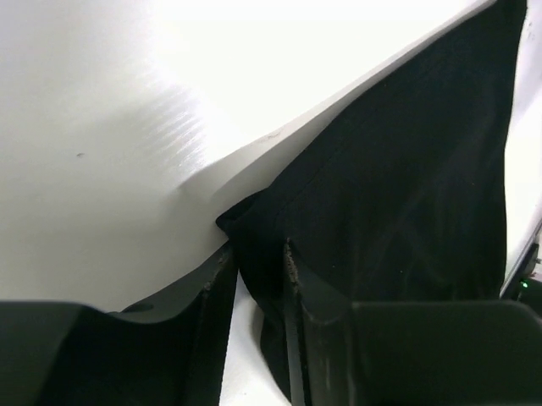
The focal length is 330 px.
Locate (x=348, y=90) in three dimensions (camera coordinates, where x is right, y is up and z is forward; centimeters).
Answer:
(4.1, 6.0, 17.4)

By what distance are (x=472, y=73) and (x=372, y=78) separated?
0.121 m

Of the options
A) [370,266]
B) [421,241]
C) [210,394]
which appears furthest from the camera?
[421,241]

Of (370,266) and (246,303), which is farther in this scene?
(370,266)

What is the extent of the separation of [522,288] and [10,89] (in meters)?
0.724

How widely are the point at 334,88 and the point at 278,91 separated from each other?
0.038m

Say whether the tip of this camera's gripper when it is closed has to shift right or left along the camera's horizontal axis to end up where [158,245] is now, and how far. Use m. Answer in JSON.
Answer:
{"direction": "left", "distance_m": 0.037}

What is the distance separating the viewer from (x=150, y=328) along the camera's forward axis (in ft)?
0.152

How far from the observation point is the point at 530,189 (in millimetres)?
489

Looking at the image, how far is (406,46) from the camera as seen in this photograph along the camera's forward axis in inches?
7.76

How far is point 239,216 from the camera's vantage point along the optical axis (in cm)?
14.6

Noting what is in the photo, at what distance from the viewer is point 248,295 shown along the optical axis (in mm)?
165

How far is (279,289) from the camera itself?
0.560 ft

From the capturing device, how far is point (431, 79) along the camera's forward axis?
21.7 cm

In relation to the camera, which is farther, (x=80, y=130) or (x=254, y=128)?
(x=254, y=128)

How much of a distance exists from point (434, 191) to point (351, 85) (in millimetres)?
124

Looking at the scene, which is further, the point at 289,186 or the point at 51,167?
the point at 289,186

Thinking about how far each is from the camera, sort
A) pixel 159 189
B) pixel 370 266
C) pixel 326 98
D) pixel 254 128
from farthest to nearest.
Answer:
pixel 370 266 → pixel 326 98 → pixel 254 128 → pixel 159 189

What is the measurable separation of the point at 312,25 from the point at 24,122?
0.118 meters

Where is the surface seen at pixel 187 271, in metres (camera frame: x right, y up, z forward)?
(-0.035, -0.027, 0.138)

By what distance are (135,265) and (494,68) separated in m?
0.304

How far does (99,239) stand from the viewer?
0.112 metres

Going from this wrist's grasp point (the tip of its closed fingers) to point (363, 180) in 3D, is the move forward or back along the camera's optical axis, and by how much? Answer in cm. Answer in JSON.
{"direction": "forward", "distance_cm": 4.4}

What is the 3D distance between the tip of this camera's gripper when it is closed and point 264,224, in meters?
0.010

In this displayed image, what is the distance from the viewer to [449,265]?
1.003ft

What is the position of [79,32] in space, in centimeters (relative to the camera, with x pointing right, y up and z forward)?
(-5.5, 5.0, 9.4)

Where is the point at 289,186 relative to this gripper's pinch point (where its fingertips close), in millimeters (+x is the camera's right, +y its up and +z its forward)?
(15, 26, 9)
